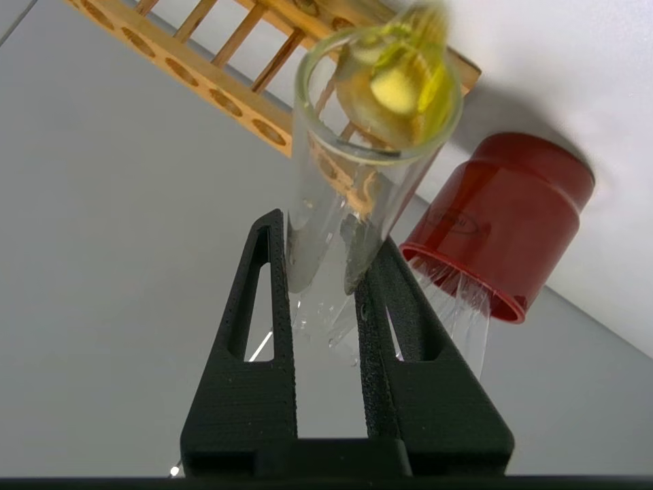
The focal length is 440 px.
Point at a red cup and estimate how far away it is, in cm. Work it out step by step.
Position in the image: (494, 230)
Endpoints: (447, 180), (562, 254)
Apparent size = sqrt((562 - 447)^2 + (254 - 180)^2) = 137 px
Physical size: about 7.5 cm
Distance = focal length * physical size / apparent size = 440 * 7.5 / 137 = 24.1 cm
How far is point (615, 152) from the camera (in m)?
0.219
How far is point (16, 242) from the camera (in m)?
0.427
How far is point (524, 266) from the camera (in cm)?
23.2
